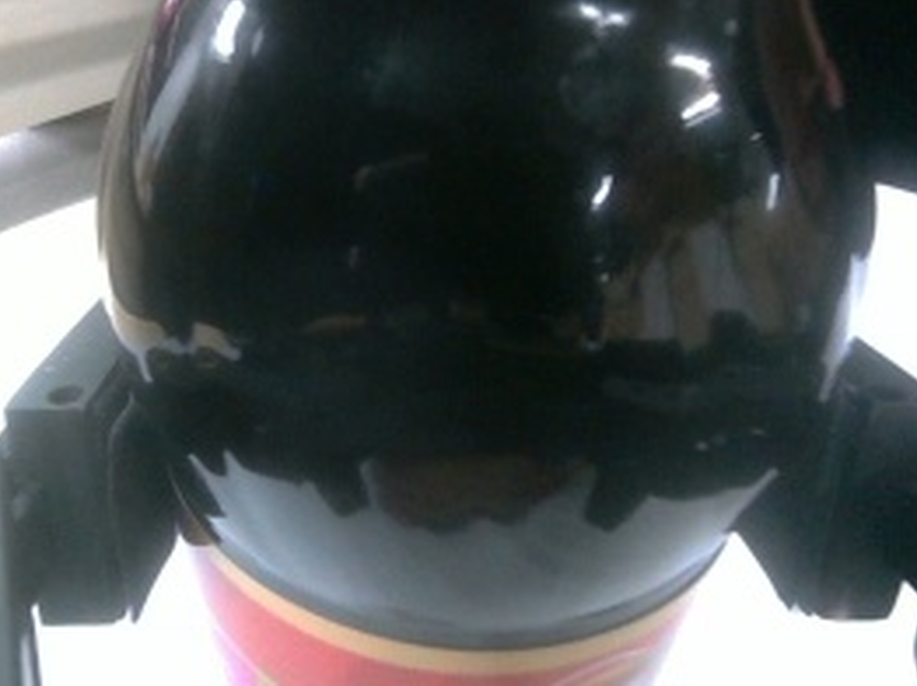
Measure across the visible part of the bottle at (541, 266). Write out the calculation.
Actual size ≈ 6.3 cm
Edge pixels: (106, 266), (859, 266)
Size in the image = 859 - 106 = 753 px
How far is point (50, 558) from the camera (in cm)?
7.4
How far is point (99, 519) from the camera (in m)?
0.07
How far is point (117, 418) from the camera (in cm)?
7.7
